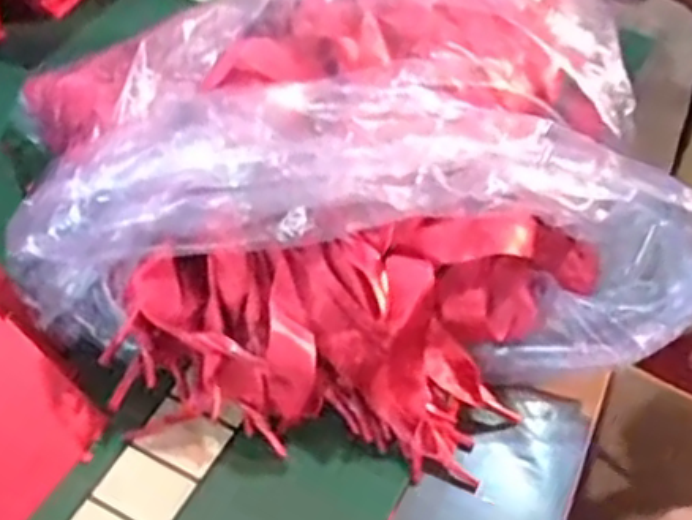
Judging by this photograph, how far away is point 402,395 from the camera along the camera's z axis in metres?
0.411

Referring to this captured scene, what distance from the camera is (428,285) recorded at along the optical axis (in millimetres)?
391

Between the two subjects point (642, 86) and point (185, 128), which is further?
point (642, 86)

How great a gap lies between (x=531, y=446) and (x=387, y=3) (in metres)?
0.223

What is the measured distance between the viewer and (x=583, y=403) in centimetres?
44.7

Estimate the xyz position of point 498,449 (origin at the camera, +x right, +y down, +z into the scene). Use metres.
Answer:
(0.073, 0.091, 0.427)

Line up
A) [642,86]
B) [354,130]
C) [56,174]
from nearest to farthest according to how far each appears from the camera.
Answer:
[354,130], [56,174], [642,86]

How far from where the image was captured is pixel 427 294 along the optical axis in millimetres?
392

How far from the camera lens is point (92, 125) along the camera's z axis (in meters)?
0.444

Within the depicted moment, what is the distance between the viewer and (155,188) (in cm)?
39.3

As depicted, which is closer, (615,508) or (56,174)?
(56,174)

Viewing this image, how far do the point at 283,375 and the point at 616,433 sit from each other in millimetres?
214

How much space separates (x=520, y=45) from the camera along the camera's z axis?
450mm

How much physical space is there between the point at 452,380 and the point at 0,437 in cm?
20.7

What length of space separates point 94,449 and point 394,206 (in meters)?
0.180

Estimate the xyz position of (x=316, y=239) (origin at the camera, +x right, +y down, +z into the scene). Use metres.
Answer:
(-0.013, -0.009, 0.396)

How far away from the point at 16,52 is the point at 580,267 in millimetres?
383

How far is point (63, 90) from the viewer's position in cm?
47.8

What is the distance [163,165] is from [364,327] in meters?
0.114

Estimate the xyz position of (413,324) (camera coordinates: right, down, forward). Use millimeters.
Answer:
(30, 29, 395)

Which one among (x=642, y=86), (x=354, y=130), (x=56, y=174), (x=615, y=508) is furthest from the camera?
(x=642, y=86)

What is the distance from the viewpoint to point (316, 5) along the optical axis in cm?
44.2

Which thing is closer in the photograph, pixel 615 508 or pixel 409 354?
pixel 409 354
